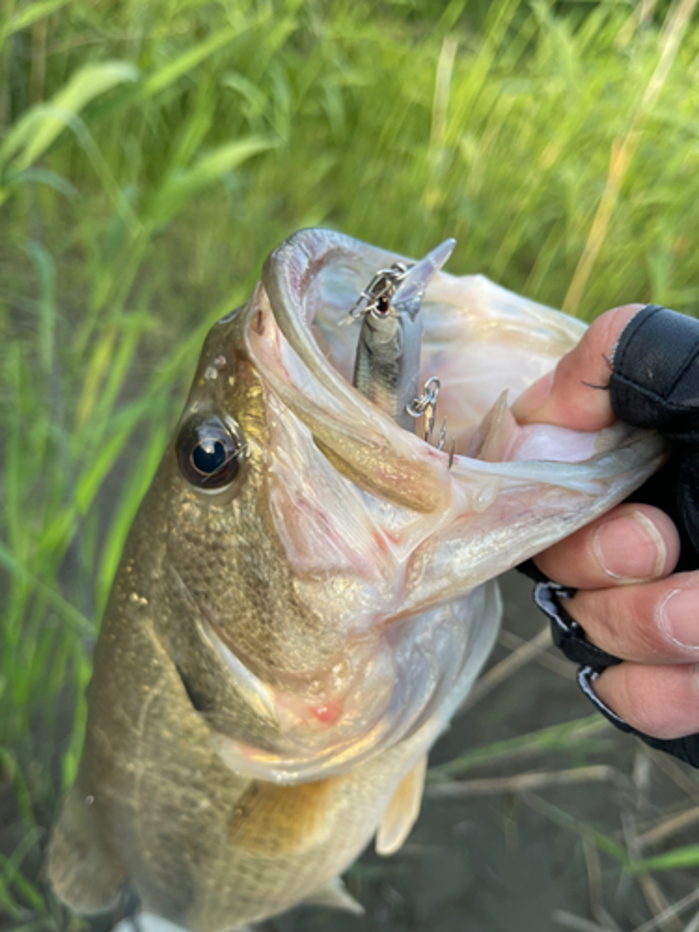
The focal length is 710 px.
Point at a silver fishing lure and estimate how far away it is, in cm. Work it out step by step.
Location: (396, 338)
Endpoints: (396, 422), (403, 263)
Size in pixels = sqrt((403 - 396)^2 + (422 - 263)^2) = 159 px
Physical size: about 4.2 cm
Distance = focal length * physical size / size in pixels = 710 * 4.2 / 159 = 18.8 cm
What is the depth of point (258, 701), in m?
0.241
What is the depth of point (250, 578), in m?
0.223
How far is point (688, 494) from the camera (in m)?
0.215
